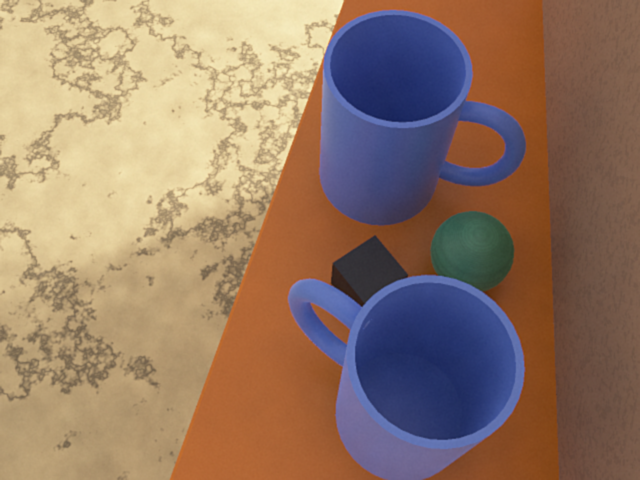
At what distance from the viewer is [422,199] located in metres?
0.375

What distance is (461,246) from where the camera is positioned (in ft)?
1.108

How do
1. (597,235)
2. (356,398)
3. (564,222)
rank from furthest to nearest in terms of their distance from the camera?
(564,222), (597,235), (356,398)

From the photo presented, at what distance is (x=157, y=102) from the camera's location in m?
1.451

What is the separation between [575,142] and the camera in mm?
361

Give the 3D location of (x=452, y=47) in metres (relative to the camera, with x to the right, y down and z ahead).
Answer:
(0.063, -0.092, 0.327)

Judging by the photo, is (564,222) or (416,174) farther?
(564,222)

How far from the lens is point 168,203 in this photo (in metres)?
1.346

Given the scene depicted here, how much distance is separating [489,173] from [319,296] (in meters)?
0.136

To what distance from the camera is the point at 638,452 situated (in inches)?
9.86

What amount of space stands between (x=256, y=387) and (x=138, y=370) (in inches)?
36.02

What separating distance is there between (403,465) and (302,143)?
0.666 ft

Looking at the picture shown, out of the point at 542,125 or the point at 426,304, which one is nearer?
the point at 426,304

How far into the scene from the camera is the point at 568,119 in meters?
0.377

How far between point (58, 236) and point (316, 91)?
3.341 feet

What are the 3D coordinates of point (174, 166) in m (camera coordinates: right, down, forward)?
(-0.295, -0.149, 1.383)

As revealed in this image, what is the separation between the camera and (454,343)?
1.016 feet
